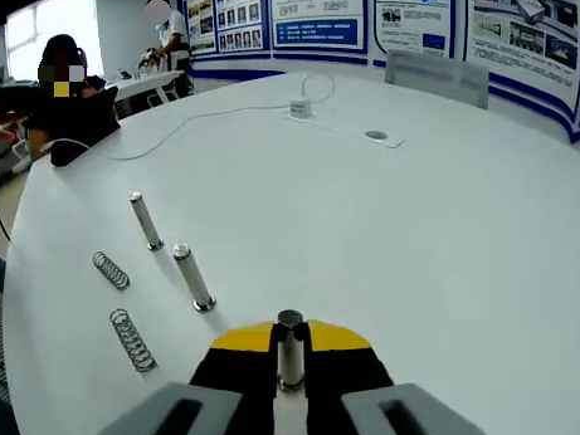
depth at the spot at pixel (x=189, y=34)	350 cm
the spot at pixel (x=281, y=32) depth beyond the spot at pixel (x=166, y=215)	209 cm
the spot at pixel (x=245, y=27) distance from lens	264 cm
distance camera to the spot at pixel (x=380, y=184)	31 cm
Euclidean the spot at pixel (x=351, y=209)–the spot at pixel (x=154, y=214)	22 cm
